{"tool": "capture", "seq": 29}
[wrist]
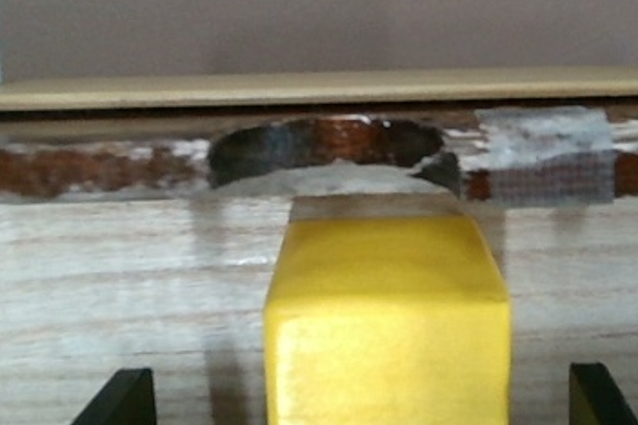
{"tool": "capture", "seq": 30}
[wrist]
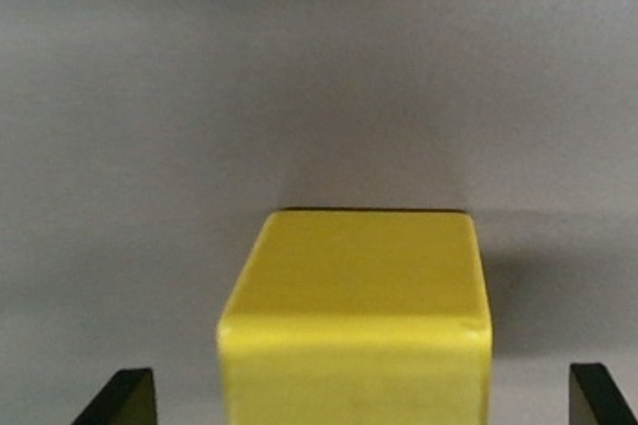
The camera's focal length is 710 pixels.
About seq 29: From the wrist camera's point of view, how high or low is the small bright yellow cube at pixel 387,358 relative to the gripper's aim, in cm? up by 1.7
